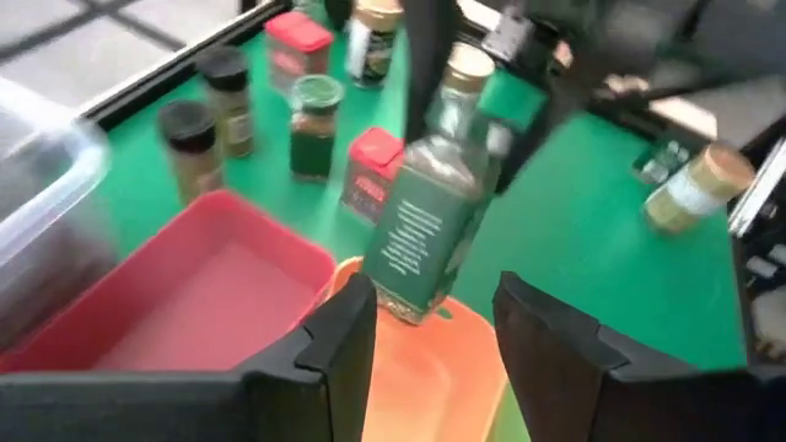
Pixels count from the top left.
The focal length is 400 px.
Give the straight-line distance between the jar near (423, 227) and the tool tip. Report lengths in centimeters. Number only.
7.3

